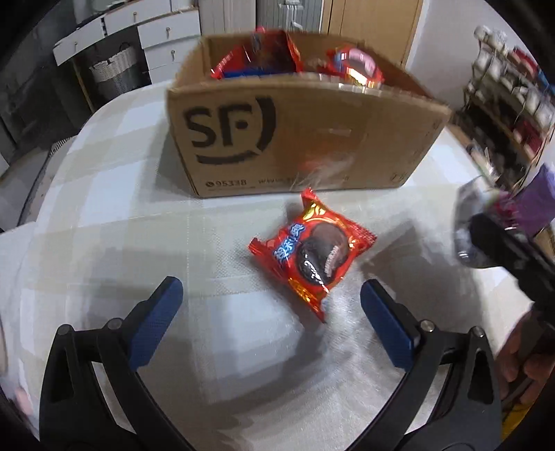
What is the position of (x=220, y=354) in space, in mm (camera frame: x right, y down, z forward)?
(-34, 90, 117)

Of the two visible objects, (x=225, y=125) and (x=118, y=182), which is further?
(x=118, y=182)

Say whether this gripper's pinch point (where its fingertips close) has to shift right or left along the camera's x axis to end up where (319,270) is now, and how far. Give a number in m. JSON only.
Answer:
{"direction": "right", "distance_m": 0.030}

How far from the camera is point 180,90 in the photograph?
9.1 centimetres

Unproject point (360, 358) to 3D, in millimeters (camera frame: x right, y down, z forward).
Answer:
(63, 100, 118)

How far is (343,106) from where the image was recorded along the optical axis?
0.11 metres

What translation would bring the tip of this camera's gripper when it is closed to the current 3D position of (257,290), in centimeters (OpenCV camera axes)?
(-1.0, 1.7, 1.3)

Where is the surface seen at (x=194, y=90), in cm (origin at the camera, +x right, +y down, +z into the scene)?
(-4.1, -6.7, 9.3)

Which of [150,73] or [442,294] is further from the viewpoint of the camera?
[150,73]

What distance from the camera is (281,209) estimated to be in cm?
18.1

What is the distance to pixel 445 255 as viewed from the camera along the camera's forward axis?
0.16m

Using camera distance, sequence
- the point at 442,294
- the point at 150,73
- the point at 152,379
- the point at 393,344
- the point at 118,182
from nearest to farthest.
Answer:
the point at 393,344 → the point at 152,379 → the point at 442,294 → the point at 118,182 → the point at 150,73

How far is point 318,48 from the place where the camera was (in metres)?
0.19

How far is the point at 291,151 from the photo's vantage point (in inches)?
5.58

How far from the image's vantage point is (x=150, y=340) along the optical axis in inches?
2.52

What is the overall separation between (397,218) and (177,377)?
8.93 inches

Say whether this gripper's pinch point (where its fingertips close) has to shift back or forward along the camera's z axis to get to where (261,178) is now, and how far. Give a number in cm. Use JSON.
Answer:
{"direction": "forward", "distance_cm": 3.4}

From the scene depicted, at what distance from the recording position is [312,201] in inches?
6.11

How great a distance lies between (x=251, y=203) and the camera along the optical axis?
0.599 feet

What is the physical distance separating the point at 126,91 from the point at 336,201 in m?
1.61

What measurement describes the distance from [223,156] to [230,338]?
0.12 m

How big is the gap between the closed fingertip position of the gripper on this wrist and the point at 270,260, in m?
0.008

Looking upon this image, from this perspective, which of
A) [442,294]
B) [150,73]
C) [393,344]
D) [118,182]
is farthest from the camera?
[150,73]

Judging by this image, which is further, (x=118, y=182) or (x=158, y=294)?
(x=118, y=182)

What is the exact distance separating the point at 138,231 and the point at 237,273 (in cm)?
9.2

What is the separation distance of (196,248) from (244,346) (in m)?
0.08

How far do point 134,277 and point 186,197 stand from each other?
0.08m
